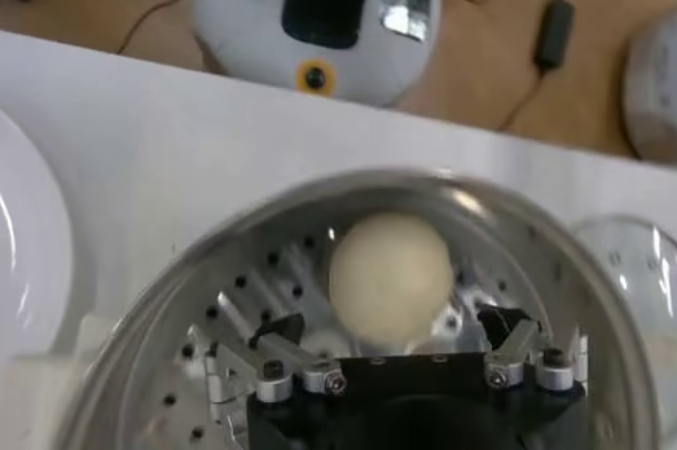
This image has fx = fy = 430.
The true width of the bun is 0.07 meters.
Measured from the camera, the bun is 0.22 meters away.
